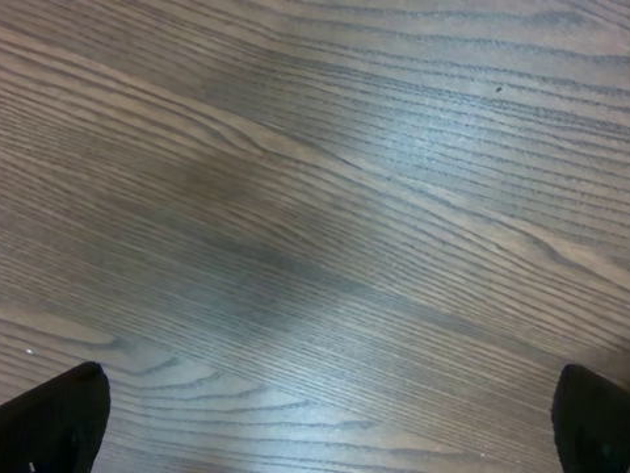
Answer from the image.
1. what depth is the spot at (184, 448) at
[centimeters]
30.1
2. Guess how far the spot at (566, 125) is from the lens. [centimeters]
25.0
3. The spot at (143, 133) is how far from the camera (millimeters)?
255
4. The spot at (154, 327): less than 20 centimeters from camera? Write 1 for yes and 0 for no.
0
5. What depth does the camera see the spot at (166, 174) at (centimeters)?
26.0
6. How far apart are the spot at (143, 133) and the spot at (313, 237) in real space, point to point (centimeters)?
11.9
